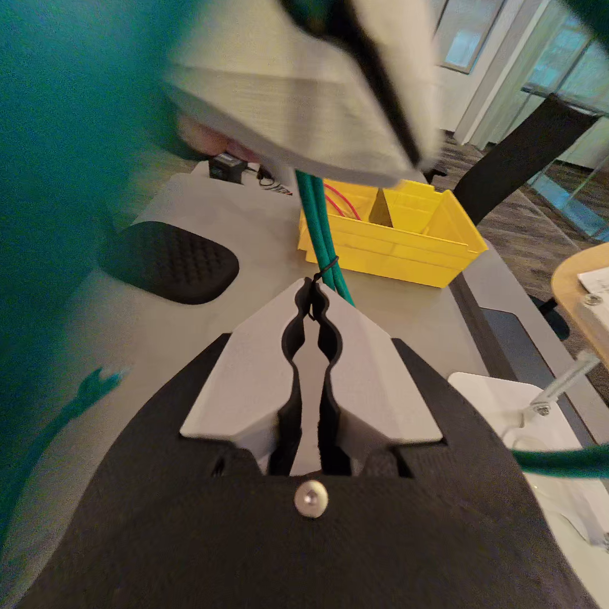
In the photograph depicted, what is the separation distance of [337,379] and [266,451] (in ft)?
0.088

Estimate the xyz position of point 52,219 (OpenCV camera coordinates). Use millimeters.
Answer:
(-40, -13, 45)

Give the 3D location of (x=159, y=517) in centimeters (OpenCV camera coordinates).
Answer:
(-2.5, 3.7, 4.6)

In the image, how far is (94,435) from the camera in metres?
0.252

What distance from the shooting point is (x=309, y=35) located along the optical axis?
5.0 cm

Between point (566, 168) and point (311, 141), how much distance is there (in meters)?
6.254

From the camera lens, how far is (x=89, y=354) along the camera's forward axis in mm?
302

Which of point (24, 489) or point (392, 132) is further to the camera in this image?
point (24, 489)

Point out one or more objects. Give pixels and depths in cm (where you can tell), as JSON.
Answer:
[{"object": "thin black tie", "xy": [327, 267]}, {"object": "yellow bin", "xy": [389, 239], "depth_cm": 42.6}, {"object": "grey table", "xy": [259, 232], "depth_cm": 51.5}, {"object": "doubled cord", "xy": [319, 232]}, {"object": "loose plug", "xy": [100, 380], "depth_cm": 28.7}]

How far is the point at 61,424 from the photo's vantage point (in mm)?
254

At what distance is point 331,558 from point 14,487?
1.016 feet

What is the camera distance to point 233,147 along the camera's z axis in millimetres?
102

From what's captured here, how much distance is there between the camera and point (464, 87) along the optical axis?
4.146m

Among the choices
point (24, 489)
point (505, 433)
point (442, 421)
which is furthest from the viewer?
point (505, 433)

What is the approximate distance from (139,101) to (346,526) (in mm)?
86

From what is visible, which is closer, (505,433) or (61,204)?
(61,204)

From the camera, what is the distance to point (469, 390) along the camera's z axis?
0.360 metres

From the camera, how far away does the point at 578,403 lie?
1.265 ft
